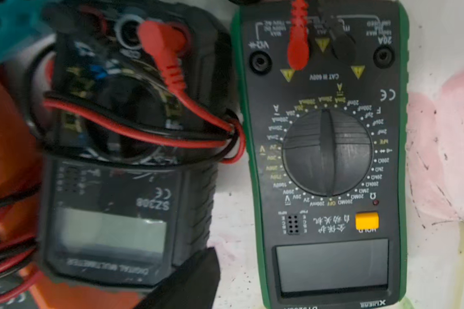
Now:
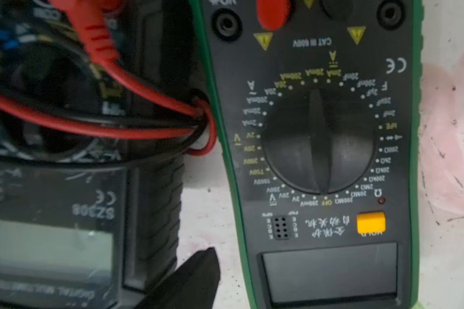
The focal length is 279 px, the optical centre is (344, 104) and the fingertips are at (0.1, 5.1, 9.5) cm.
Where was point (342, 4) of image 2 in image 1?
[347, 50]
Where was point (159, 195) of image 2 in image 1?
[202, 193]
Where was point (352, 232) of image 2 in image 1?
[351, 229]
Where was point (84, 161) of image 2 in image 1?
[149, 164]
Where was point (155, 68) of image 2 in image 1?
[206, 95]
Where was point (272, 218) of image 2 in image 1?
[286, 216]
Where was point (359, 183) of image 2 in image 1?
[358, 188]
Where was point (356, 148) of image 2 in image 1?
[356, 159]
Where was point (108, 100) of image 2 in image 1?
[170, 118]
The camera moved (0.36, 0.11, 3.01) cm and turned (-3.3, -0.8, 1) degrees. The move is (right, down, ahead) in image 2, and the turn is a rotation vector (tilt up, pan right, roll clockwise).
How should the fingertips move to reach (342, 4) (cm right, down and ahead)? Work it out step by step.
Same point in image 1: (347, 50)
Lens distortion: small
Without the rotation = (347, 50) rotated by (3.3, 0.8, -1) degrees = (350, 33)
Disparity in y = 33 - 4 = 29 px
Pixels from centre = 33 - 104 = -71 px
Depth = (focal length · move down - pixels from centre · move ahead) / disparity = (279 · 0.11 - (-71) · 3.01) / 29 = (30.69 - (-213.71)) / 29 = 244.4 / 29 = 8.4 cm
Right of the camera ≈ -0.1 cm
Down from the camera ≈ -2.8 cm
From the fingertips = (right, down, depth) - fingertips = (-0.1, -2.8, 8.4) - (0.1, 5.1, 9.5) = (-0.2, -7.9, -1.1) cm
Between the fingers? no
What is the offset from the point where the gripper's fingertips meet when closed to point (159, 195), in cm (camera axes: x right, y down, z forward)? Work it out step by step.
Same point in image 1: (202, 193)
Lens distortion: small
Without the rotation = (202, 193) rotated by (3.3, 0.8, -1) degrees = (211, 177)
Disparity in x = 211 - 159 = 52 px
Pixels from centre = 211 - 344 = -133 px
Depth = (focal length · move right - pixels from centre · move ahead) / disparity = (279 · 0.36 - (-133) · 3.01) / 52 = (100.44 - (-400.33)) / 52 = 500.77 / 52 = 9.6 cm
Right of the camera ≈ -6.4 cm
Down from the camera ≈ 2.9 cm
From the fingertips = (right, down, depth) - fingertips = (-6.4, 2.9, 9.6) - (0.1, 5.1, 9.5) = (-6.5, -2.2, 0.1) cm
Between the fingers? no
